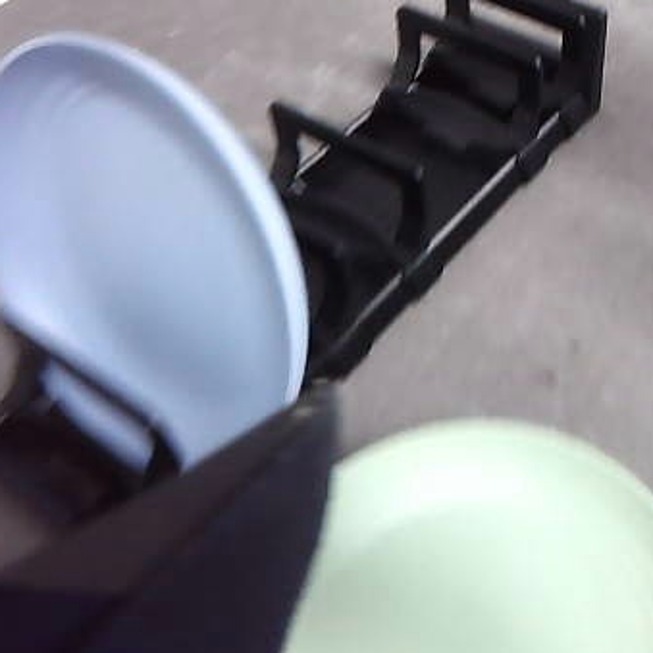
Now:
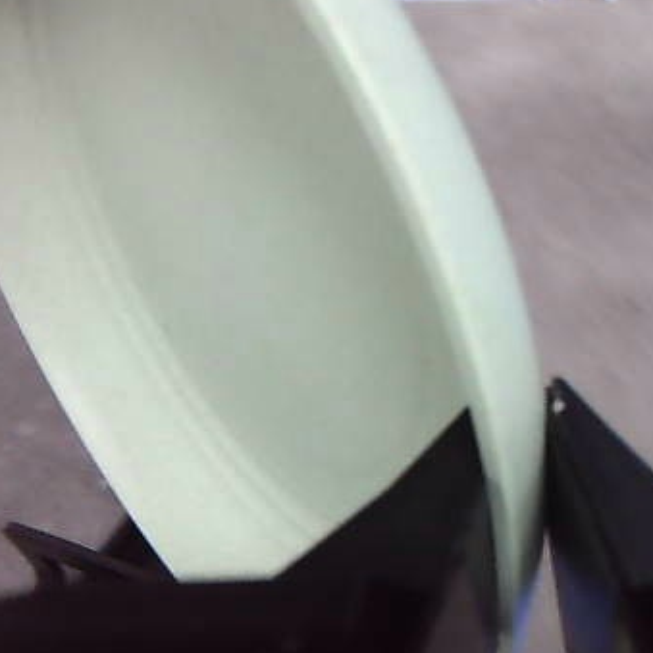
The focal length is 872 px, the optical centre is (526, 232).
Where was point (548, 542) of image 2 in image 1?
on the gripper
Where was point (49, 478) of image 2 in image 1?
[258, 101]
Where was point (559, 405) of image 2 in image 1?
on the gripper
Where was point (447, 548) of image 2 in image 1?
on the gripper
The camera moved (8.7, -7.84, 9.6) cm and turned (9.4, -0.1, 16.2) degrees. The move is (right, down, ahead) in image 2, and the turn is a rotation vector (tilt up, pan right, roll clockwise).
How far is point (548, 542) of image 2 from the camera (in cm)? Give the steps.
Match in image 1: it moves with the camera, so can't triangulate
Depth by eye ≈ 11.3 cm
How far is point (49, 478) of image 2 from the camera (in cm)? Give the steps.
Match in image 1: (258, 101)
Lens distortion: small
With the camera's turn undone = (258, 101) rotated by (-9.4, 0.1, -16.2) degrees = (255, 322)
Shift in x = 255 - 49 = 206 px
Pixels from centre = 255 - 526 = -271 px
Depth = (focal length · move right - pixels from centre · move ahead) / shift = (872 · 8.7 - (-271) · 9.6) / 206 = (7586.4 - (-2601.6)) / 206 = 10188 / 206 = 49.5 cm
